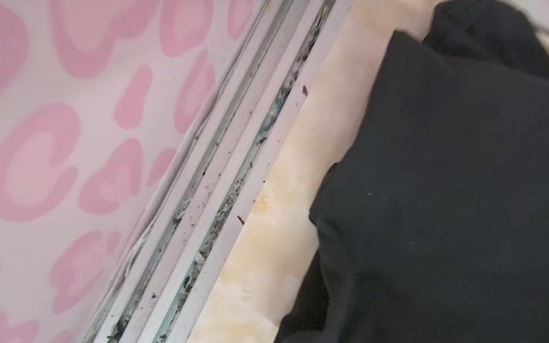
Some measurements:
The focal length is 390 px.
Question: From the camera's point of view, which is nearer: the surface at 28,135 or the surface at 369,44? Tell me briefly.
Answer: Should be the surface at 28,135.

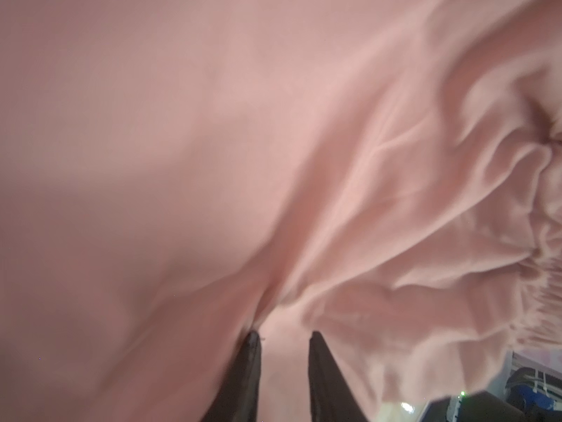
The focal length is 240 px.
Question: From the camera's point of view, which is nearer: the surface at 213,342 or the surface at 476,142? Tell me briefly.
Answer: Should be the surface at 213,342.

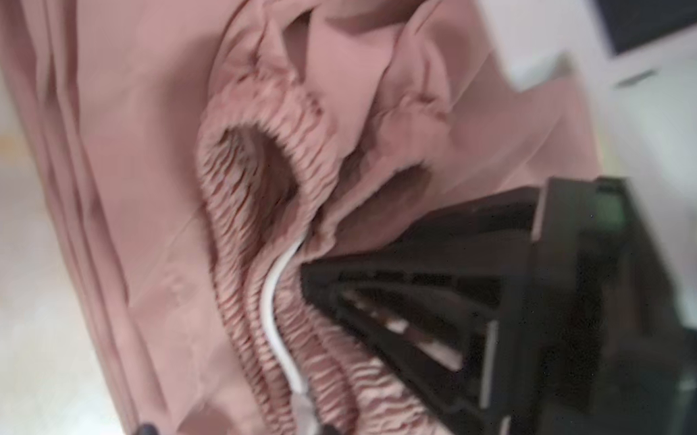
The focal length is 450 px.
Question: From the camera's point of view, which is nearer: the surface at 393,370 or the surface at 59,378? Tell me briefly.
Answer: Should be the surface at 59,378.

